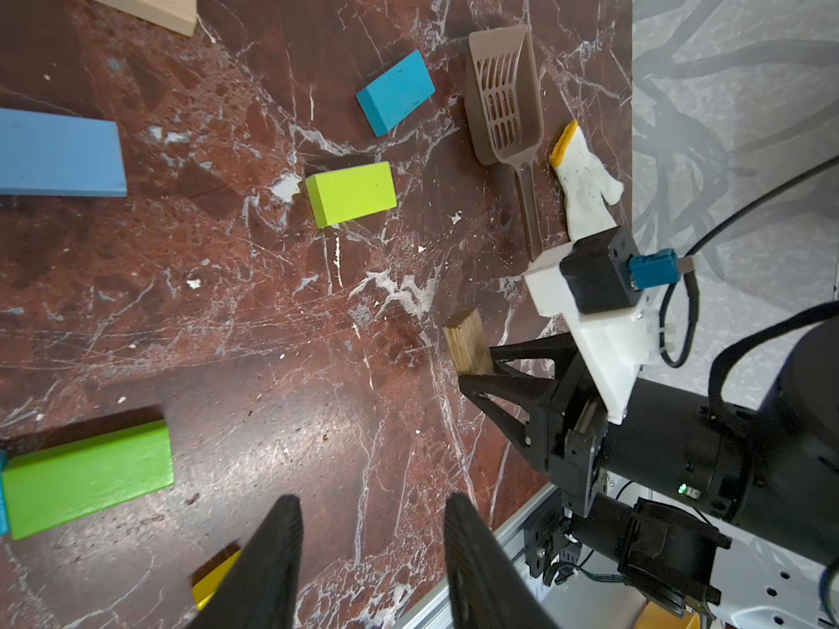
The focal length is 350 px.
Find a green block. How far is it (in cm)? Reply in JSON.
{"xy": [66, 481], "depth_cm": 15.6}
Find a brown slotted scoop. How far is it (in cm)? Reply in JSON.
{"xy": [503, 84], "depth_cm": 33.6}
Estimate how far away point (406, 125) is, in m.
0.274
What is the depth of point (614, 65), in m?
0.480
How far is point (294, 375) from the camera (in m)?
0.231
